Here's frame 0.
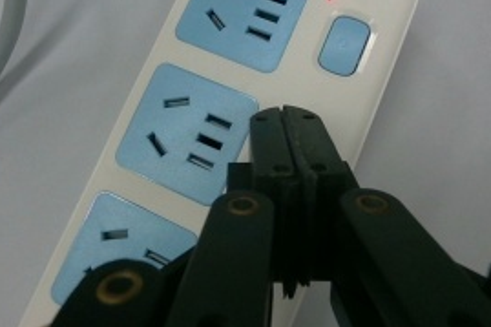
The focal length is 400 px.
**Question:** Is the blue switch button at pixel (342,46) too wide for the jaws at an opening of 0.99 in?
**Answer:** no

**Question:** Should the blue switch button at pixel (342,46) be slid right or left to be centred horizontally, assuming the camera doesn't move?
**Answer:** left

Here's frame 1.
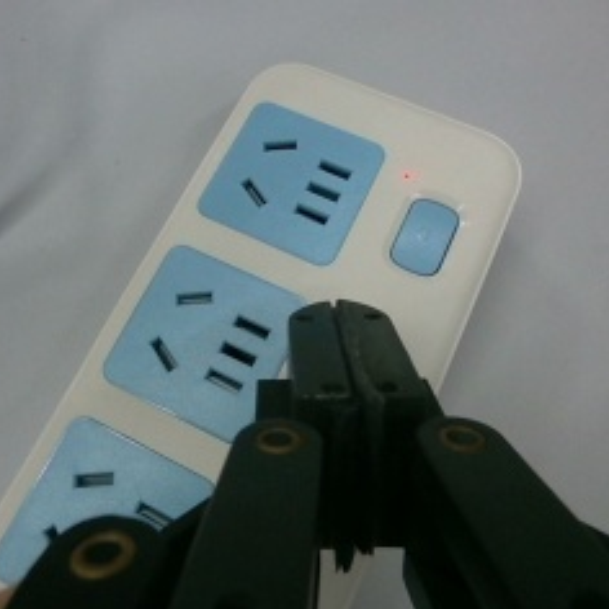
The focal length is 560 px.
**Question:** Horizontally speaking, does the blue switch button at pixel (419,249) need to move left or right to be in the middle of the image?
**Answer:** left

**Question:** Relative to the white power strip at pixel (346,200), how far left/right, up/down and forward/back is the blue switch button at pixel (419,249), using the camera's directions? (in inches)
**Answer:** right: 0.6 in, down: 0.5 in, back: 0.2 in

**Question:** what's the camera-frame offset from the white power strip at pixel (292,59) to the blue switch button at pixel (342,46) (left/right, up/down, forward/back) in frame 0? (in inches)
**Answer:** right: 0.6 in, up: 0.1 in, back: 0.0 in

